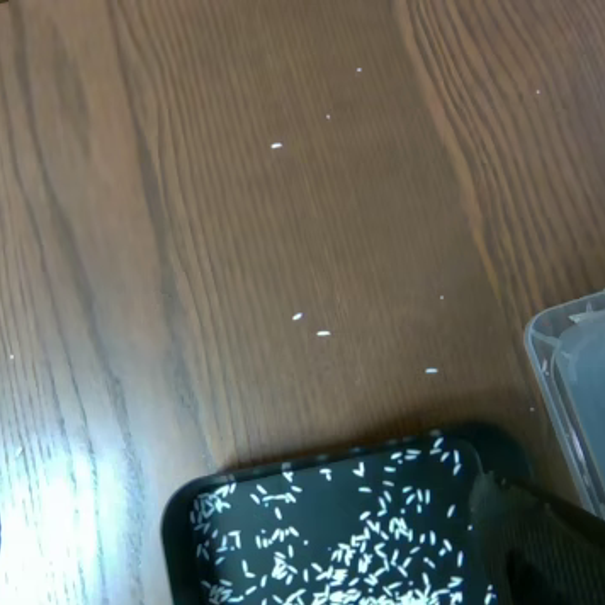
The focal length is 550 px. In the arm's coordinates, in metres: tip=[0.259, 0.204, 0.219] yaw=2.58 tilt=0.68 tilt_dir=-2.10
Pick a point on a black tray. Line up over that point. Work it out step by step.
Black tray: at (311, 486)
Spot straight below the gripper: (238, 451)
Gap right in the picture ≈ 0.042 m
Gap up in the picture ≈ -0.020 m
Picture right, in the arm's axes = (cos(yaw), sin(yaw)) = (cos(2.58), sin(2.58)) = (-0.846, 0.533)
Picture up, in the arm's axes = (-sin(yaw), cos(yaw)) = (-0.533, -0.846)
Move = gap right * picture right + gap up * picture up = 0.042 * (-0.846, 0.533) + (-0.020) * (-0.533, -0.846) = (-0.025, 0.039) m
New position = tip + move = (0.259, 0.204) + (-0.025, 0.039) = (0.234, 0.243) m
Length of the move = sqrt((-0.025)^2 + 0.039^2) = 0.046 m
Lined up before moving (within 0.02 m)? 0.046 >= 0.02, so no
